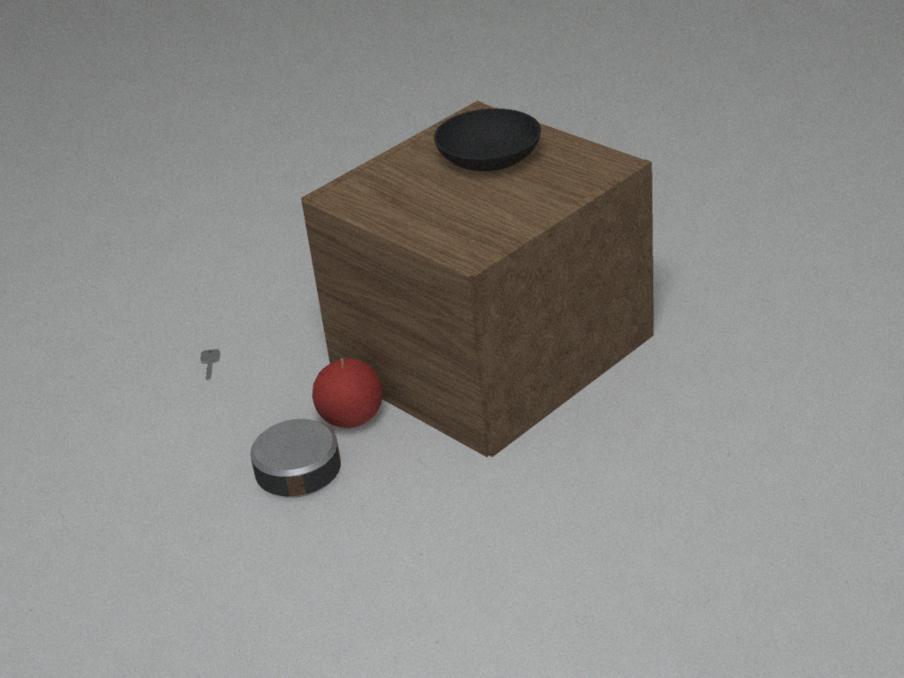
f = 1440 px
Give me the range from the camera to the bowl at (x=487, y=139). I need it in metres. Reply in plain English.
Answer:
It's 1.48 m away.
Given the key at (x=209, y=359) and point (x=566, y=554), return the one closer to the camera. Reply in plain English.
Answer:
Point (x=566, y=554) sits closer.
Measured from the camera, is point (x=797, y=239) farther than the can at (x=296, y=458)? Answer yes or no.
Answer:
yes
From this vantage point, how far off is point (x=354, y=303) in metres? Reply in plain English.
Answer:
Maybe 1.44 m.
Between point (x=769, y=268) and point (x=891, y=444), which is at greater depth? Reply in plain English.
Answer:
Probably point (x=769, y=268).
